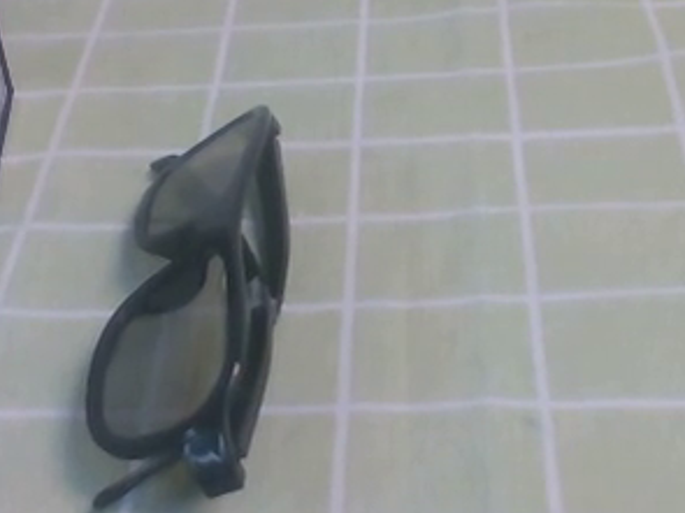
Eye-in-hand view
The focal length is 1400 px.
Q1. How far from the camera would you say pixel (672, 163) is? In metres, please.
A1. 0.417m

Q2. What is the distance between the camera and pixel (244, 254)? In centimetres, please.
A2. 35.7cm

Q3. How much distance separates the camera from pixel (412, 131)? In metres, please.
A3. 0.443m

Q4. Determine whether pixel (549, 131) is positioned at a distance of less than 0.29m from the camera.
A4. No

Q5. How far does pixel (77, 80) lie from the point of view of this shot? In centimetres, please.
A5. 48.8cm

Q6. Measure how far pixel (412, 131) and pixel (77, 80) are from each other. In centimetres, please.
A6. 12.3cm

